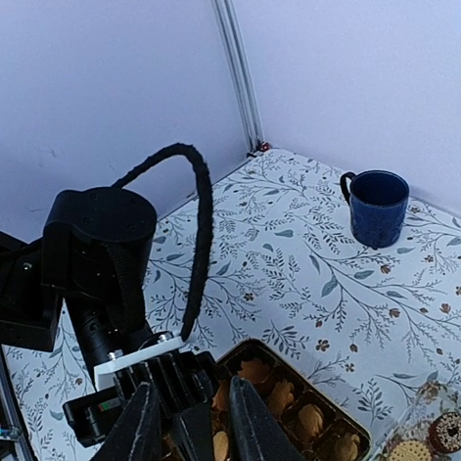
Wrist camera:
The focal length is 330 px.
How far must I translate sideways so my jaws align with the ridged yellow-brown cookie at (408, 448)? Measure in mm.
214 right

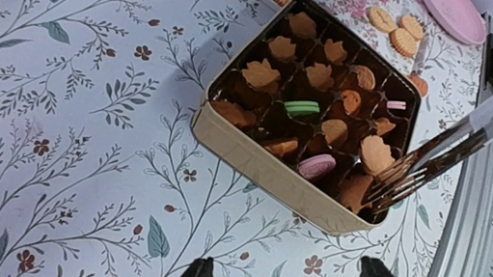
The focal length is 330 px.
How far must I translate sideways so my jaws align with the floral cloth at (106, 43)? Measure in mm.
170 left

